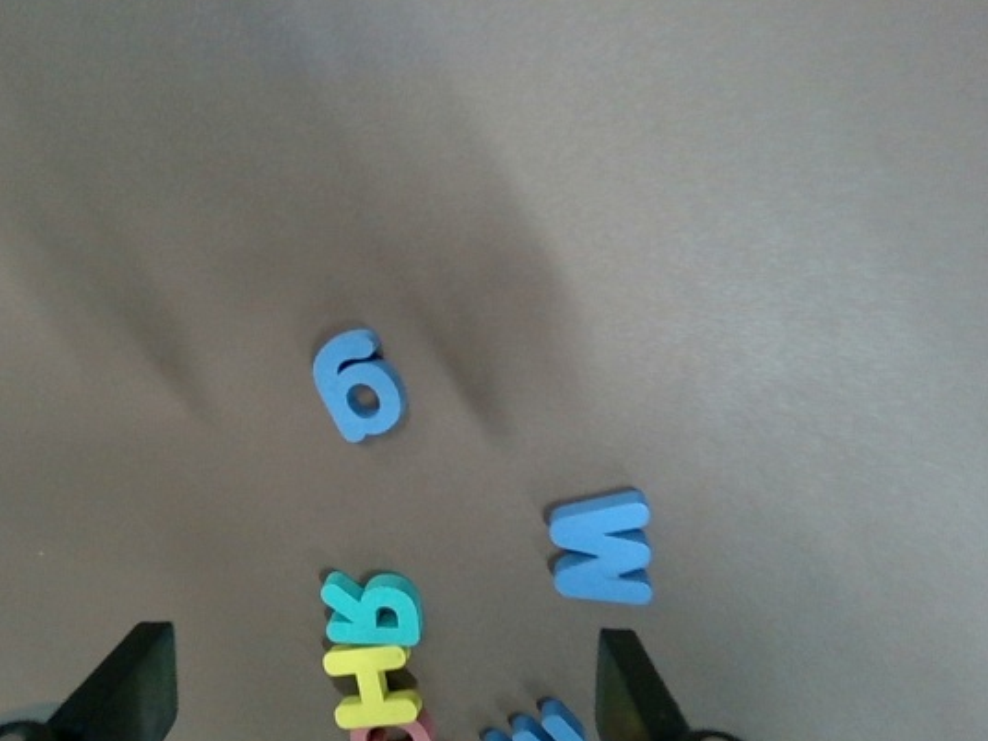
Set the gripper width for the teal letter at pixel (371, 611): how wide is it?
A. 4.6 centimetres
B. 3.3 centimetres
B

